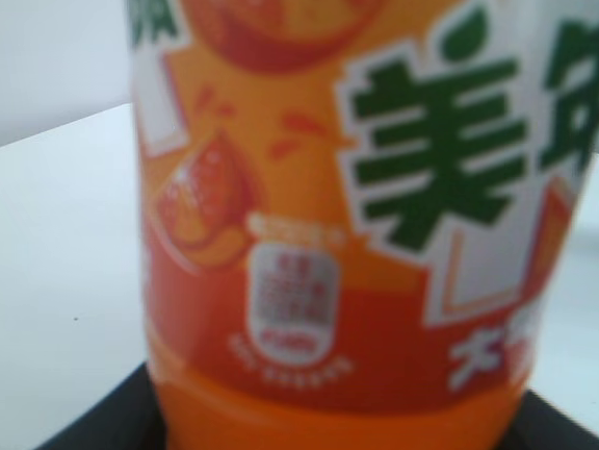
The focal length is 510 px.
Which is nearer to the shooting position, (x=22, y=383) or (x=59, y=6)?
(x=22, y=383)

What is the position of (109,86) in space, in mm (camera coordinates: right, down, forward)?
(-241, -175, 652)

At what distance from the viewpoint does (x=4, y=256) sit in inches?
10.44

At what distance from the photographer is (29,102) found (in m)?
0.557

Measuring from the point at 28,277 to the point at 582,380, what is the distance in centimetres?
25.5

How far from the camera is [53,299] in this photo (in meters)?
0.236

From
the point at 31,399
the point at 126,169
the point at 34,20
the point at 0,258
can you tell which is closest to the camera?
the point at 31,399

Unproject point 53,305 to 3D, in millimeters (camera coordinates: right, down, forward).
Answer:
(-110, 36, 233)

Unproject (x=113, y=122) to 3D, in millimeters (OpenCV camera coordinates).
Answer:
(-175, -97, 483)

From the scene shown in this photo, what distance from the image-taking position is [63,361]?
0.665 ft

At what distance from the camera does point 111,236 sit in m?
0.293

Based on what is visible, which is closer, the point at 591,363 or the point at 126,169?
the point at 591,363

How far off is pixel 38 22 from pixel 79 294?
16.97 inches

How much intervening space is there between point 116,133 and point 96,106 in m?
0.201

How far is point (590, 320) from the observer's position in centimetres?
25.8

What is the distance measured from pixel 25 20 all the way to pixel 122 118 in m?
0.161

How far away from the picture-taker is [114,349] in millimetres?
211

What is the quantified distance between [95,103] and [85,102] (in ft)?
0.035

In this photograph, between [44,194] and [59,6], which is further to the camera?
[59,6]

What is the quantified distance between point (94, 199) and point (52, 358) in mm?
152

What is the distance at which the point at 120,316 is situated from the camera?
0.230 metres

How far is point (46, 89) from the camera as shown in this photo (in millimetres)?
573

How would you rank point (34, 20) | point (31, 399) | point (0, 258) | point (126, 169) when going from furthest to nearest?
point (34, 20)
point (126, 169)
point (0, 258)
point (31, 399)
